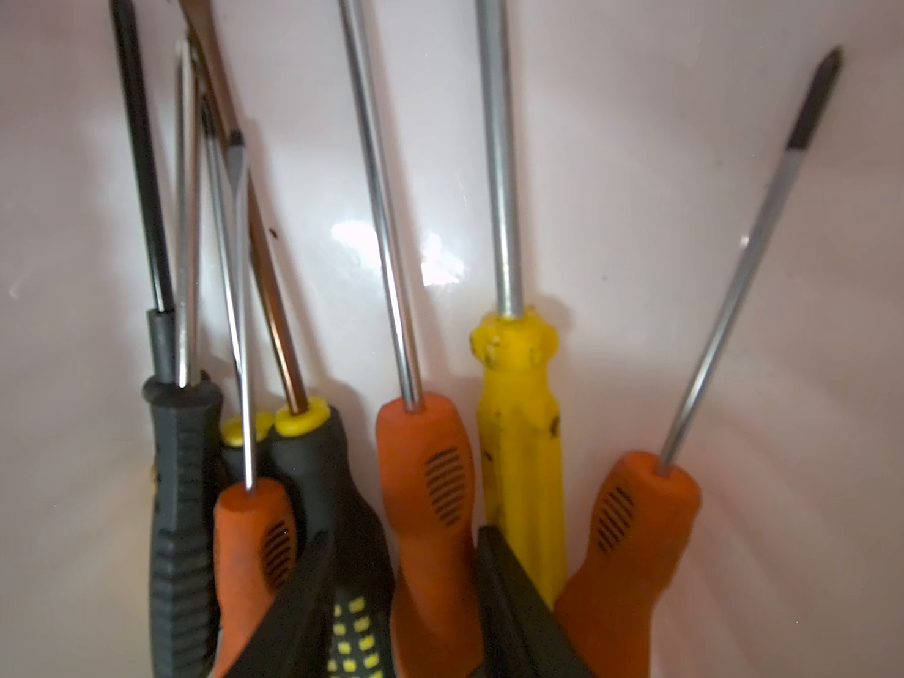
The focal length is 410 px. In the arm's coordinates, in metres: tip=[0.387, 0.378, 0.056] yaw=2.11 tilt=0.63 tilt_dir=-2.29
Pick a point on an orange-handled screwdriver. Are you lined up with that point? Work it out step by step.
Orange-handled screwdriver: pixel (427, 458)
Spot straight below the gripper: (418, 549)
Offset right in the picture ≈ 0.004 m
Offset up in the picture ≈ 0.020 m
Picture right, in the arm's axes = (cos(yaw), sin(yaw)) = (cos(2.11), sin(2.11)) = (-0.513, 0.858)
Picture up, in the arm's axes = (-sin(yaw), cos(yaw)) = (-0.858, -0.513)
Move = offset right · picture right + offset up · picture up = 0.004 · (-0.513, 0.858) + 0.020 · (-0.858, -0.513) = (-0.019, -0.007) m
Target = tip + move = (0.387, 0.378) + (-0.019, -0.007) = (0.368, 0.371) m
Length of the move = √((-0.019)² + (-0.007)²) = 0.02025 m
Lined up (within 0.02 m)? 0.02025 ≥ 0.02, so no
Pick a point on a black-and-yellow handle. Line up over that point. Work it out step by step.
Black-and-yellow handle: pixel (326, 458)
Spot straight below the gripper: (418, 549)
Offset right in the picture ≈ -0.021 m
Offset up in the picture ≈ 0.019 m
Picture right, in the arm's axes = (cos(yaw), sin(yaw)) = (cos(2.11), sin(2.11)) = (-0.513, 0.858)
Picture up, in the arm's axes = (-sin(yaw), cos(yaw)) = (-0.858, -0.513)
Move = offset right · picture right + offset up · picture up = -0.021 · (-0.513, 0.858) + 0.019 · (-0.858, -0.513) = (-0.006, -0.028) m
Target = tip + move = (0.387, 0.378) + (-0.006, -0.028) = (0.381, 0.350) m
Length of the move = √((-0.006)² + (-0.028)²) = 0.029 m
Lined up already (within 0.02 m)? 0.029 ≥ 0.02, so no
